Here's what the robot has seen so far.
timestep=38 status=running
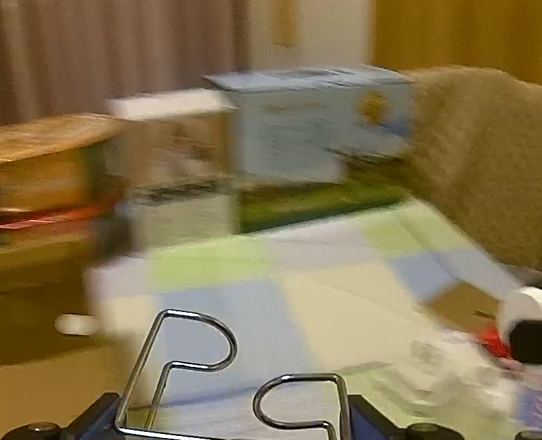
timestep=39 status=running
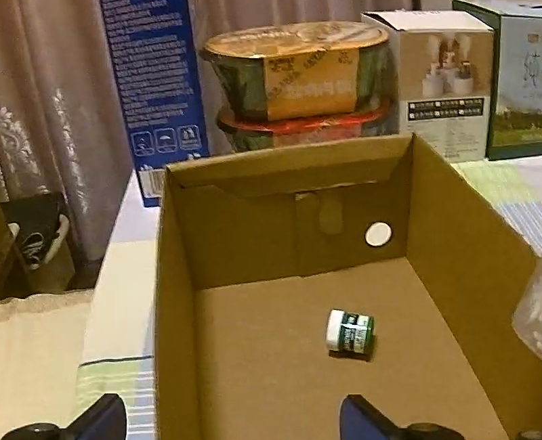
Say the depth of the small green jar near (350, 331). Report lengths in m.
~0.363 m.
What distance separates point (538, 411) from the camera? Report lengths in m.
~0.260 m.
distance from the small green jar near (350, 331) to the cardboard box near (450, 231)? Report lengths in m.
~0.107 m.
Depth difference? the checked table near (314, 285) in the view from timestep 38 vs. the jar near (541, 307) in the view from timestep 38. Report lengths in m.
~0.393 m.
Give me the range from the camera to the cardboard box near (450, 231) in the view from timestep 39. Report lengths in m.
~0.368 m.
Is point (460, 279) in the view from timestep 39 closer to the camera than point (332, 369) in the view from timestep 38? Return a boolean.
True
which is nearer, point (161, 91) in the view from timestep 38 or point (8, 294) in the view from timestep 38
Point (8, 294) in the view from timestep 38.
